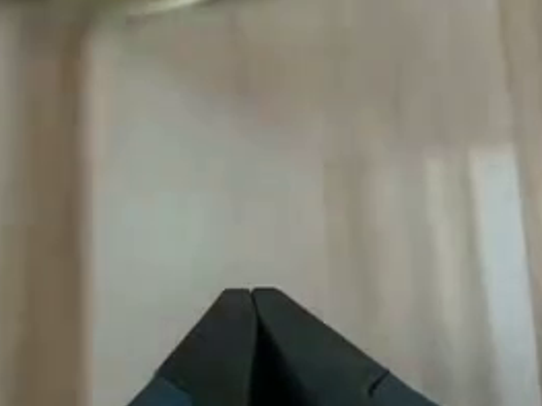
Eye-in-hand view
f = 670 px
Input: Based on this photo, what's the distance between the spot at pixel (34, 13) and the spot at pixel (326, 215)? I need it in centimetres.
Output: 7.8 cm
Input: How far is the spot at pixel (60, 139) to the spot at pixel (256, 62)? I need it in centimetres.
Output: 4.5 cm
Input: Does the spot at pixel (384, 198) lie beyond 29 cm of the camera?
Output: no
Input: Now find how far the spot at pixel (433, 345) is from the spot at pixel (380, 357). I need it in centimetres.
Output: 1.1 cm
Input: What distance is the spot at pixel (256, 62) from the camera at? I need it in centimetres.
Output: 14.4 cm
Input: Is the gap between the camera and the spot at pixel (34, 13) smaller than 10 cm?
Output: no
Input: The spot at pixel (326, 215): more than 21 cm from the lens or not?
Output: no
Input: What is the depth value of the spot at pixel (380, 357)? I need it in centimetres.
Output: 13.4 cm
